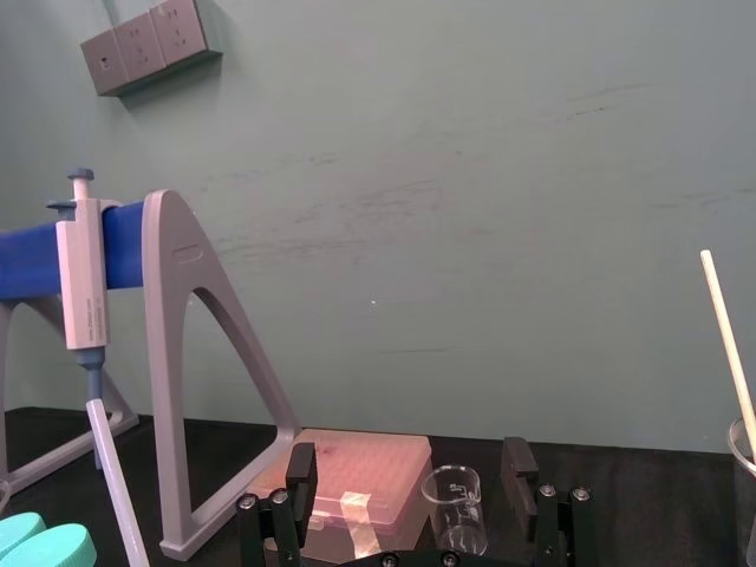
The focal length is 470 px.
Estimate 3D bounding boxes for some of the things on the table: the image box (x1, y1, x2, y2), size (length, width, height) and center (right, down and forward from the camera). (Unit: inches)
clear container: [422, 464, 488, 555]; [1.5, 1.3, 1.8]; [2.1, 6.2, 12.3] in

